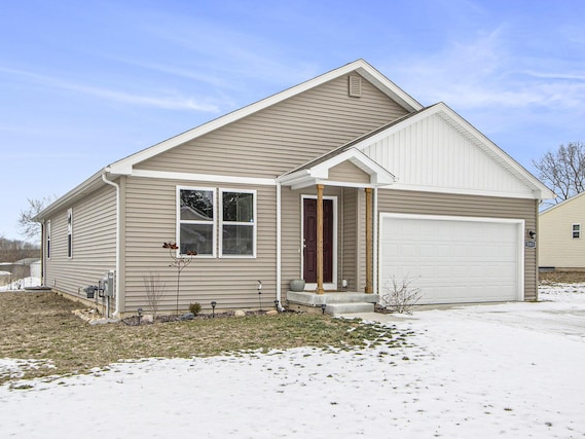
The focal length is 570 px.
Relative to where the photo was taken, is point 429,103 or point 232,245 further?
point 429,103

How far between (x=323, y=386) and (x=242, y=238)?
6254 millimetres

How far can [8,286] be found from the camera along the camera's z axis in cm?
2486

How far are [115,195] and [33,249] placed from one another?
40292 mm

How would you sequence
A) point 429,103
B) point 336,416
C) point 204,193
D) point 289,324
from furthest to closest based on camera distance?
point 429,103 → point 204,193 → point 289,324 → point 336,416

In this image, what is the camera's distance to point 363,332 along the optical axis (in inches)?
351

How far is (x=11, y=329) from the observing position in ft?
34.3

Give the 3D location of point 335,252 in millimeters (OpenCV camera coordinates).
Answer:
(976, 744, 12897)

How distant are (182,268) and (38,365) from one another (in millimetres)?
4444

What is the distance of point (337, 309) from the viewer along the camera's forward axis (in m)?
10.9

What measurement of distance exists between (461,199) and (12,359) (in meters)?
10.1

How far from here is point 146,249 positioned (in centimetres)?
1099

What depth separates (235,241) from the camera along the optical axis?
38.6 ft

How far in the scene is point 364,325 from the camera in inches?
378

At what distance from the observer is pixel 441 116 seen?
13108mm

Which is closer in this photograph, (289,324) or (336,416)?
(336,416)

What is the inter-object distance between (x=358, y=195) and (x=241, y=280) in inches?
121

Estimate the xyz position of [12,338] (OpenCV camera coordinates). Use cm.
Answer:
(-457, 195, 928)

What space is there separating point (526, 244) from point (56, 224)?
14940 mm

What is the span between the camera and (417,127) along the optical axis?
12940mm

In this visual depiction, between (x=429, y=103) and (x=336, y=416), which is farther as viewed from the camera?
(x=429, y=103)

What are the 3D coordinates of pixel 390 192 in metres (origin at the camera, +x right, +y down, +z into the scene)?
(2.18, -0.60, 12.72)

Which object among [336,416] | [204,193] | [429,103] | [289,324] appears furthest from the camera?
[429,103]
